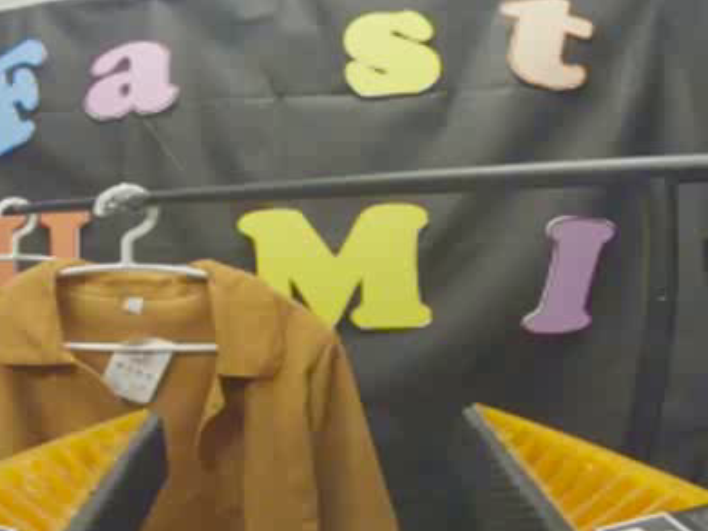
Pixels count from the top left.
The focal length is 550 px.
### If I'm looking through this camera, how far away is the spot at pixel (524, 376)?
0.960 m

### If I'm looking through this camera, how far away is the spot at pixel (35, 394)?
0.445 m

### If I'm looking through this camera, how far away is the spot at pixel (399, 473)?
1.025 m

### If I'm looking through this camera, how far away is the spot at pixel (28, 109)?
0.988 m

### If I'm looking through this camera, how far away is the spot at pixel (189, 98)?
1.012 m

